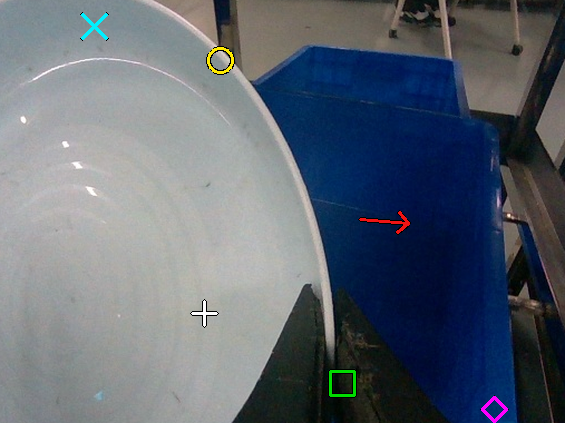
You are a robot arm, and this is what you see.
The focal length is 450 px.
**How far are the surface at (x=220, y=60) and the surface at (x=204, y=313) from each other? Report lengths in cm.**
6.3 cm

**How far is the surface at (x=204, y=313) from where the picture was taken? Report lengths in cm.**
11.6 cm

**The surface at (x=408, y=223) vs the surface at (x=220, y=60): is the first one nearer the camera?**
no

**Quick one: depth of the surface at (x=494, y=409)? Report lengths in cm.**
23.2 cm

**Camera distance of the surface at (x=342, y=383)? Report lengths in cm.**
8.1 cm

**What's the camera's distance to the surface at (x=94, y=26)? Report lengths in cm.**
12.1 cm

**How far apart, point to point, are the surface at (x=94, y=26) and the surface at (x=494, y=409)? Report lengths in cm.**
24.9 cm

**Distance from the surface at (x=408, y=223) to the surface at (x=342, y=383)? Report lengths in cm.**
55.3 cm

